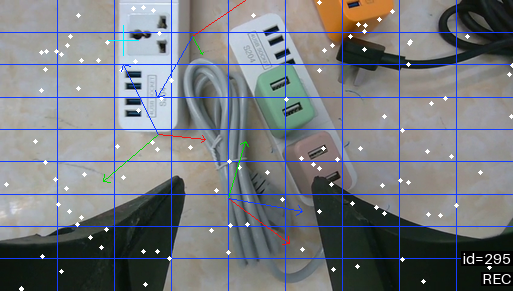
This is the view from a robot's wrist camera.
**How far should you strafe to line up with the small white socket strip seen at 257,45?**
5 mm to the right

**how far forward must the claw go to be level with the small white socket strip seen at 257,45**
120 mm

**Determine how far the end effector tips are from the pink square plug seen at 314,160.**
43 mm

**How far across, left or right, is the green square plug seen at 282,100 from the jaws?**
20 mm to the right

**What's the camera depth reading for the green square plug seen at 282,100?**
163 mm

